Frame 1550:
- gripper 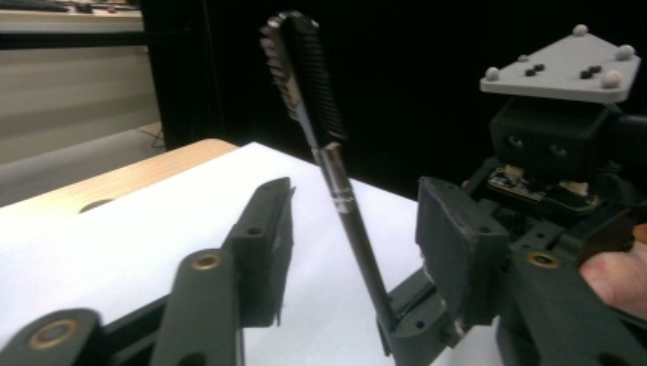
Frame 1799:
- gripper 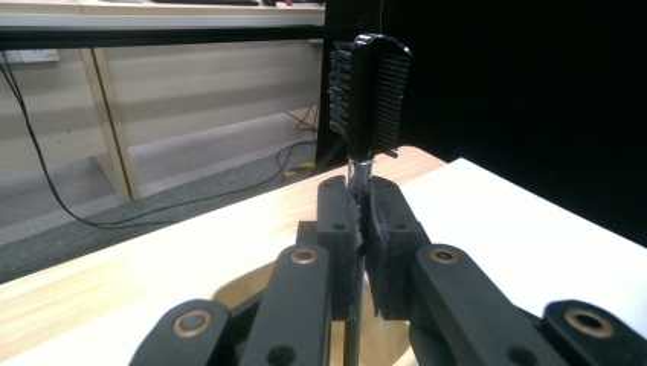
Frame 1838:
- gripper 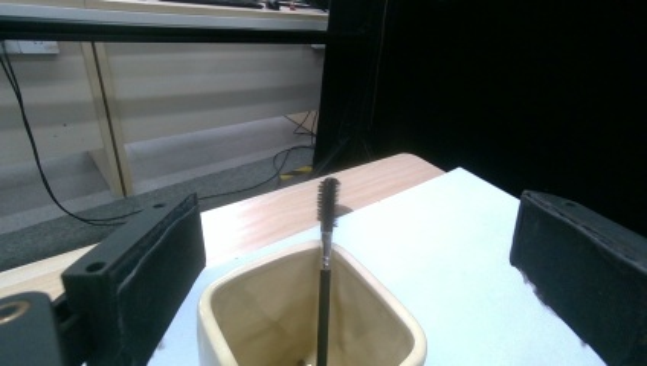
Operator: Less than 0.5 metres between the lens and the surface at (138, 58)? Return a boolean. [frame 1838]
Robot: false
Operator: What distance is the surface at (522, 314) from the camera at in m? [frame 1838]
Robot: Maybe 0.304 metres.
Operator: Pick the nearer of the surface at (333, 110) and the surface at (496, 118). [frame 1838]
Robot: The surface at (496, 118), I think.
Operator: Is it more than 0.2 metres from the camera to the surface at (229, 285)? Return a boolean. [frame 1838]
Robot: false
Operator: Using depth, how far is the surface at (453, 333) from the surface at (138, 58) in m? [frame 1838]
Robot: My estimate is 1.275 metres.
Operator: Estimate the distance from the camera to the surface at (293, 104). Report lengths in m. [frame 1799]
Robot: Looks like 1.731 metres.
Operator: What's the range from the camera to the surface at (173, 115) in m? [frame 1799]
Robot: 1.315 metres.
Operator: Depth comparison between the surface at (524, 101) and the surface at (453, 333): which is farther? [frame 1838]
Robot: The surface at (524, 101) is more distant.
